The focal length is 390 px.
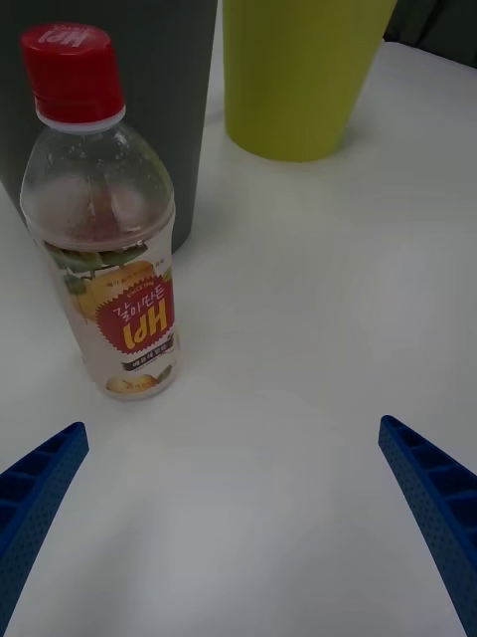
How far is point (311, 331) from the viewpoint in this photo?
33.7 cm

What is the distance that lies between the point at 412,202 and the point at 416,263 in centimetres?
10.2

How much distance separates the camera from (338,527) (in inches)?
9.84

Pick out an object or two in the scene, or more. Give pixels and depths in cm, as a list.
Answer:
- gray bin [168, 60]: 22.2 cm
- bottle [105, 229]: 16.2 cm

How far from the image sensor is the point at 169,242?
196 millimetres

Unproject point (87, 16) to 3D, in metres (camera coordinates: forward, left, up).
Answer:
(0.185, 0.071, 0.145)

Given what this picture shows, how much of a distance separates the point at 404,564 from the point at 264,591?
90mm

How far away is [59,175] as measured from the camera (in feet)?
0.49

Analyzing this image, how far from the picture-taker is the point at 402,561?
0.24m

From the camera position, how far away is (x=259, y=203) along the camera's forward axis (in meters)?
0.43

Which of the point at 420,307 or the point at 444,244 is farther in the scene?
the point at 444,244

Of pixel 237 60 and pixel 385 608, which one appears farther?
pixel 237 60

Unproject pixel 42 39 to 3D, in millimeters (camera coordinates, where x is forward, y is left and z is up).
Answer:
(128, 64, 93)

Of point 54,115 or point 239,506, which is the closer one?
point 54,115

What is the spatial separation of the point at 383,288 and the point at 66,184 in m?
0.30

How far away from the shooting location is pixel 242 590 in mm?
225

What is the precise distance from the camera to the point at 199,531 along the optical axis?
0.789ft

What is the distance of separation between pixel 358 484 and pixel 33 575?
20.7 centimetres
